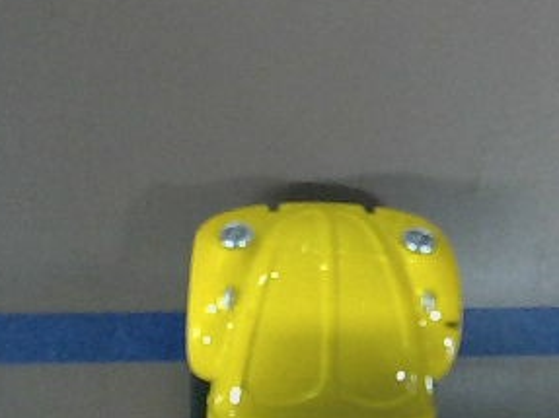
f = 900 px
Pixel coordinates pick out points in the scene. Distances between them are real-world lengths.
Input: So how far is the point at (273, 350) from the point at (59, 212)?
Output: About 58mm.
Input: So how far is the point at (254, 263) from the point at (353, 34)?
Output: About 56mm.
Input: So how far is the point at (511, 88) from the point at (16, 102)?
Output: About 99mm.
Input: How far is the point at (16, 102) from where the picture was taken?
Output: I'd say 176mm.
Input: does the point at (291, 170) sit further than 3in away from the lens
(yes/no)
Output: yes
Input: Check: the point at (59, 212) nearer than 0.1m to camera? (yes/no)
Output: no
